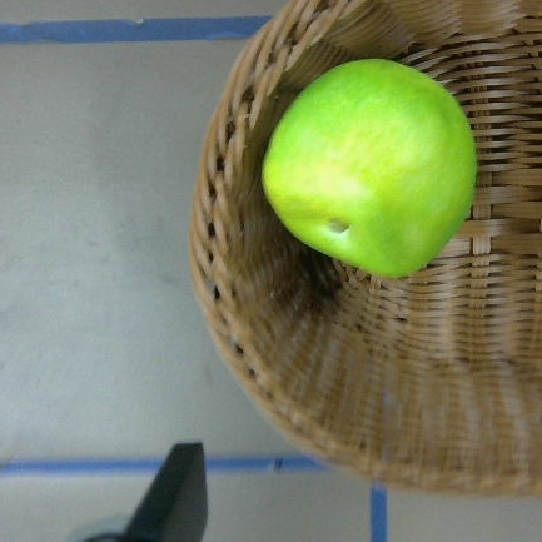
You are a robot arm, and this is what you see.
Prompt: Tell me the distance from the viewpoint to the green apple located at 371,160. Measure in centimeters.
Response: 20.4 cm, roughly.

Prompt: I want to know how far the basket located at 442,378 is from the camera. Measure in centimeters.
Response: Its depth is about 29.5 cm.

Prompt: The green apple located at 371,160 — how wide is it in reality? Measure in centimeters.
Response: The green apple located at 371,160: about 8.0 cm.

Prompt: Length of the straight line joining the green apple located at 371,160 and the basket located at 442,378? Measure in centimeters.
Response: Roughly 14.0 cm.

